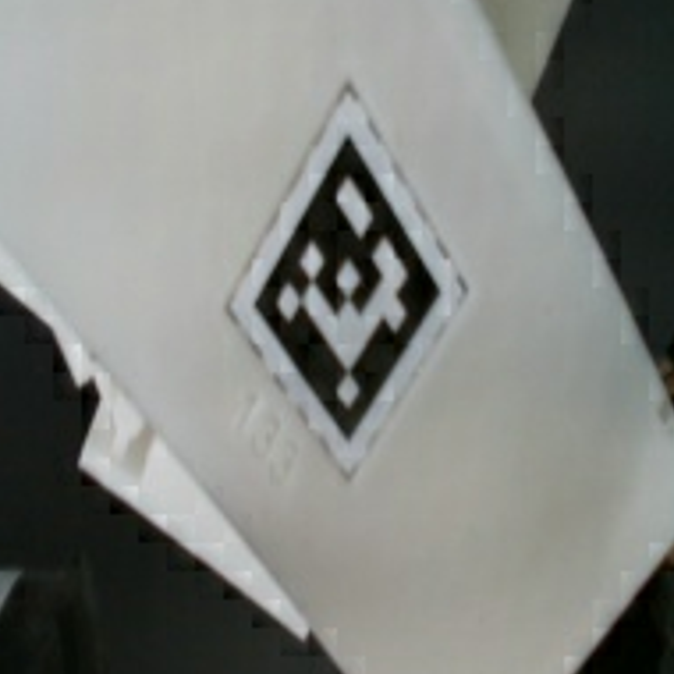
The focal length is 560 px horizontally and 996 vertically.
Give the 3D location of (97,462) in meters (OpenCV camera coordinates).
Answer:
(-0.055, 0.016, 0.130)

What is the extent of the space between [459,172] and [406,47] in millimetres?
13

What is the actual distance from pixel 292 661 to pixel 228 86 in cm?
26.9

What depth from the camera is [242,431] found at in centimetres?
8.8

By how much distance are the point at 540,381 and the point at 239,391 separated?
48mm

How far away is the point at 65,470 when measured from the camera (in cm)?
27.4

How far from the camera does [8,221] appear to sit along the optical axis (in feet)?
0.254

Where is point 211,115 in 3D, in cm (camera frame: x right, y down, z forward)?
(-1.7, -1.7, 7.6)

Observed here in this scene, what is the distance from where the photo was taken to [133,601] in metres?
0.295

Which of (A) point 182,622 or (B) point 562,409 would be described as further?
(A) point 182,622

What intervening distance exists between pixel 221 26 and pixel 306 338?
28 mm

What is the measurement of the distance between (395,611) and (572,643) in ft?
0.111

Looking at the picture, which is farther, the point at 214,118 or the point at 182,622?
the point at 182,622

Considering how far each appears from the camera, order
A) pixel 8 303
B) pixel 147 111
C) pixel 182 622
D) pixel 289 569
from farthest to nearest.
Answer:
pixel 182 622
pixel 8 303
pixel 289 569
pixel 147 111

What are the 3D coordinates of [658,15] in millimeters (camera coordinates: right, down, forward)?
(142, -80, 245)

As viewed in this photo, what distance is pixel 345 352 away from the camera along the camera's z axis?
8.6cm

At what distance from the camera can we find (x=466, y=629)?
0.102 metres

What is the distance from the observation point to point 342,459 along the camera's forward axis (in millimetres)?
91

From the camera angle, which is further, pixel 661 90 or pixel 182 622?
pixel 182 622

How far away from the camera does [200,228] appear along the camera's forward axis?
80 millimetres

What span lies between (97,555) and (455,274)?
0.834ft

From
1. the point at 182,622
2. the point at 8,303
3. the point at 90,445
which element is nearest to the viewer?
the point at 90,445

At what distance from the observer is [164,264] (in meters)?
0.080
